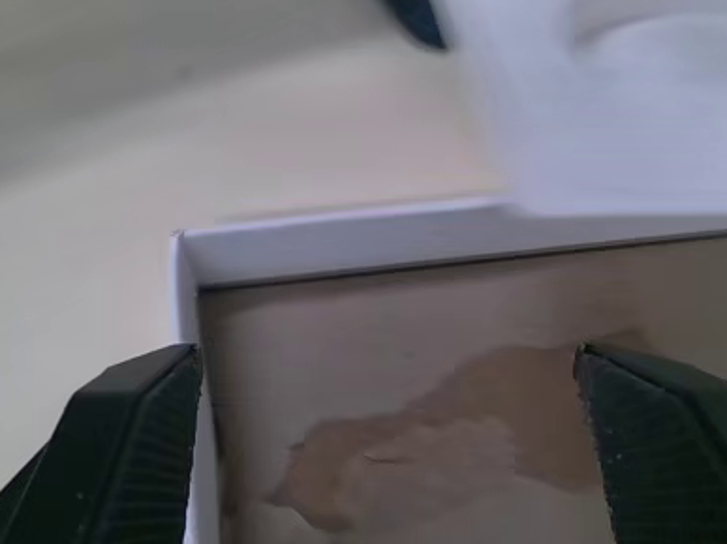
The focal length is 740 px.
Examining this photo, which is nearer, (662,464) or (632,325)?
(662,464)

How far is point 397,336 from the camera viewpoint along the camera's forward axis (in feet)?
0.544

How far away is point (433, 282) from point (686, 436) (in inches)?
4.06

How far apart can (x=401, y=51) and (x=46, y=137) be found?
10.2 centimetres

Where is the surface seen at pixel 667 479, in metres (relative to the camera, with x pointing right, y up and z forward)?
(0.032, -0.022, 0.077)

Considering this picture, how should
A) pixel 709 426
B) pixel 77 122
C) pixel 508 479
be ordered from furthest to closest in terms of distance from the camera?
pixel 77 122 → pixel 508 479 → pixel 709 426

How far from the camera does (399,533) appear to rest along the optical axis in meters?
0.138

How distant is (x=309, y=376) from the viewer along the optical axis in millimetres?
159

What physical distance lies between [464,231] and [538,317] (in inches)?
1.02

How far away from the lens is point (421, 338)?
0.166 m

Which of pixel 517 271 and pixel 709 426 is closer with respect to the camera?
pixel 709 426

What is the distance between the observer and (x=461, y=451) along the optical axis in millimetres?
150

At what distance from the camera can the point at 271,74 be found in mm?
217

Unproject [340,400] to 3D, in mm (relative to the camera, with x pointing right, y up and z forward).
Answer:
(-5, -27, 156)

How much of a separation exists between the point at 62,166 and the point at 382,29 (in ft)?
0.329

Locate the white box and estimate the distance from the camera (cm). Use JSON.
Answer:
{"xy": [483, 488], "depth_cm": 14.4}

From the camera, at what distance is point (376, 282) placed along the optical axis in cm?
17.4

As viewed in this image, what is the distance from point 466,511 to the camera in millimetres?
140
